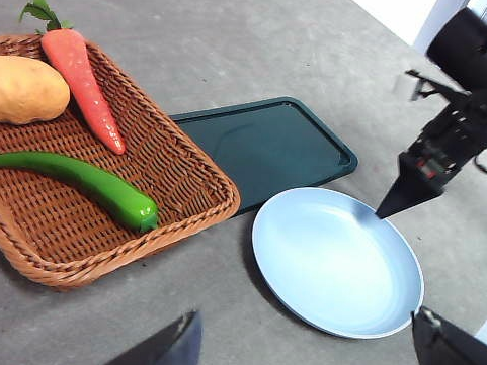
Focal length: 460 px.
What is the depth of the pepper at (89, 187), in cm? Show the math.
Real size ≈ 14.5 cm
Edges: (9, 153), (158, 217)
Apparent size = √((158 - 9)² + (217 - 153)²) = 162 px
Depth = focal length × real size / apparent size = 460 × 14.5 / 162 = 41.2 cm
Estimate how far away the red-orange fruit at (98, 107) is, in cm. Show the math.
Real size ≈ 13.9 cm
Edges: (56, 31), (123, 152)
Apparent size = √((123 - 56)² + (152 - 31)²) = 138 px
Depth = focal length × real size / apparent size = 460 × 13.9 / 138 = 46.3 cm
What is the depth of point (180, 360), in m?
0.111
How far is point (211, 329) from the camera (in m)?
0.401
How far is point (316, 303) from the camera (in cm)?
46.3
